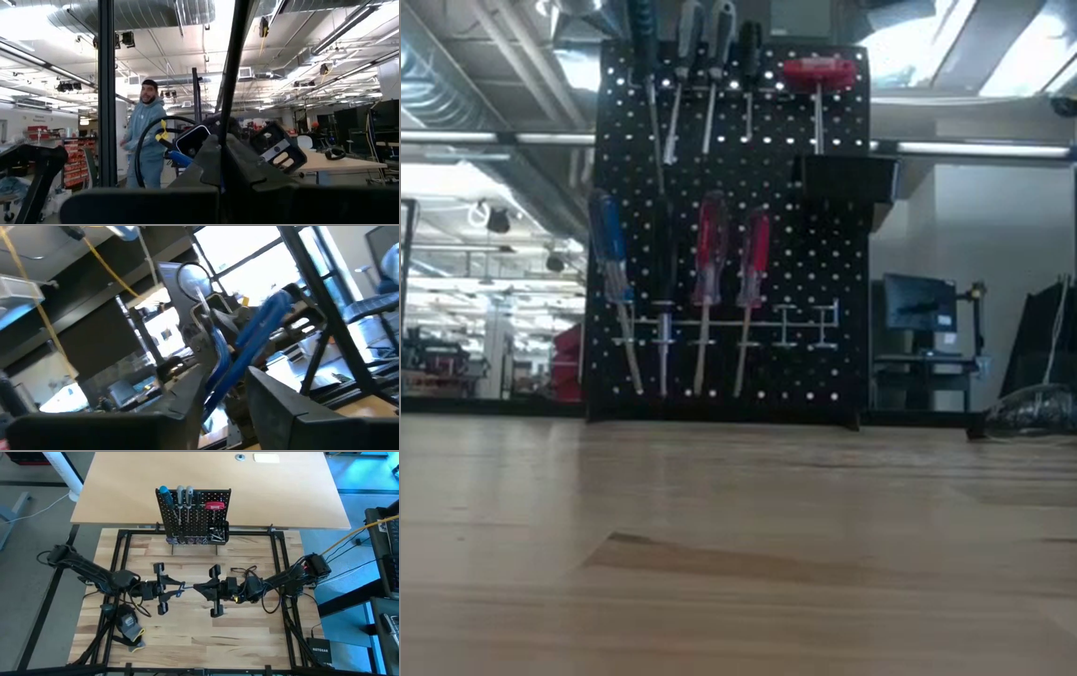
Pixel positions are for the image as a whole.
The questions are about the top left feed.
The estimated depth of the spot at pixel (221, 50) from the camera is 14.4 feet.
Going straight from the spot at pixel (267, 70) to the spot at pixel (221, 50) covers 5.9 feet.
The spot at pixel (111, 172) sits 1.7 feet from the camera.
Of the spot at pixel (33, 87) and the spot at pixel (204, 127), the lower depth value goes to the spot at pixel (204, 127).
